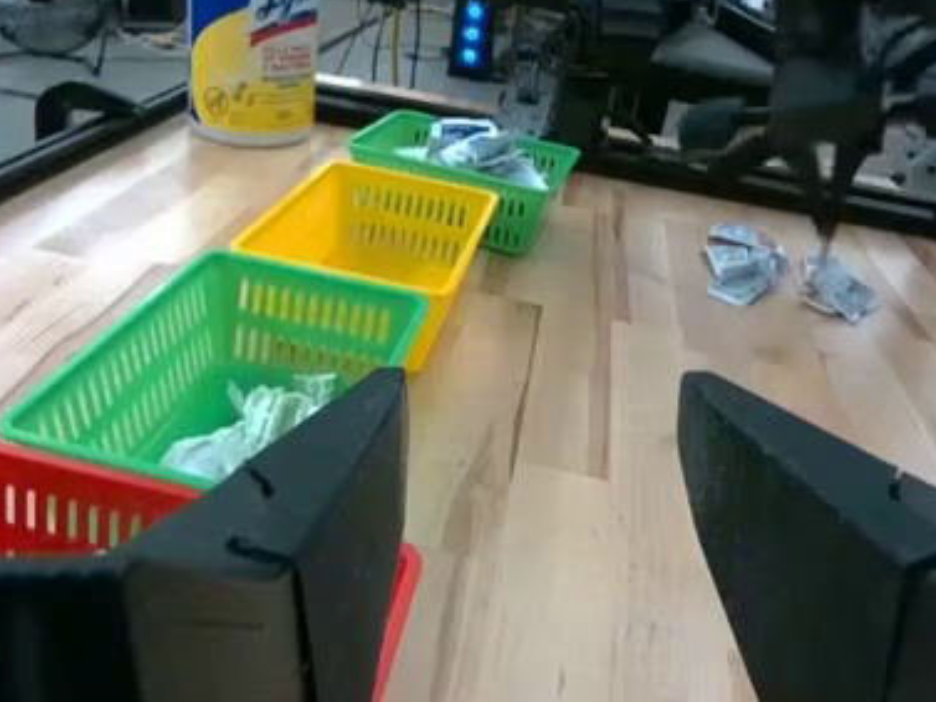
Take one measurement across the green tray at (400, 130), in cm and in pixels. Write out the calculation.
True size ≈ 14.9 cm
Edges: (357, 159), (550, 202)
Size in pixels = sqrt((550 - 357)^2 + (202 - 159)^2) = 198 px
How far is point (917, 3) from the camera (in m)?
0.441
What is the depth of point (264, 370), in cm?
40.8
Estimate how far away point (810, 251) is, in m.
0.678
